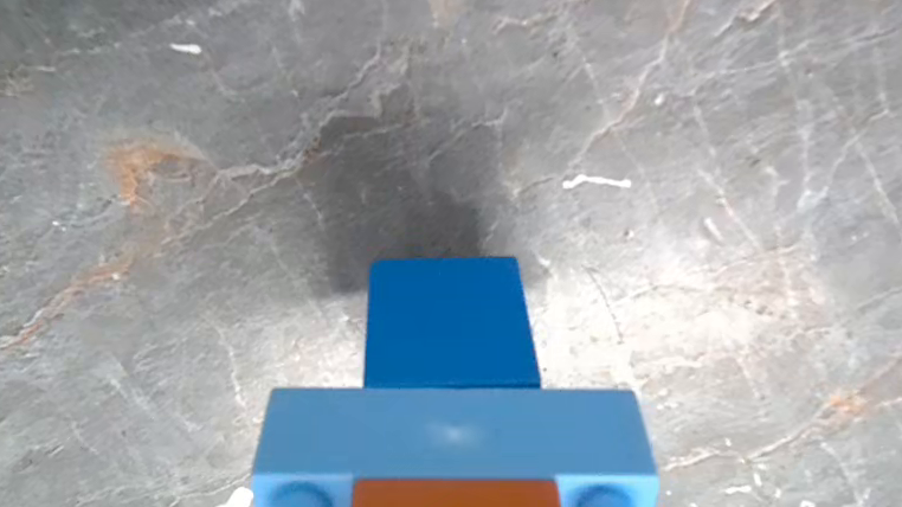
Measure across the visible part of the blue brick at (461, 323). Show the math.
True size ≈ 3.1 cm
Edge pixels: (367, 323), (529, 323)
Apparent size = 529 - 367 = 162 px
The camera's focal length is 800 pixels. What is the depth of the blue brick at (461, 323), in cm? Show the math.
Distance = focal length · true size / apparent size = 800 · 3.1 / 162 = 15.3 cm
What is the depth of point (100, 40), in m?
0.159
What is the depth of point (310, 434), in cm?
12.6
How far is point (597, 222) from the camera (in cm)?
18.3
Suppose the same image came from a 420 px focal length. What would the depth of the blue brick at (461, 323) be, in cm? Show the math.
Distance = focal length · true size / apparent size = 420 · 3.1 / 162 = 8.0 cm
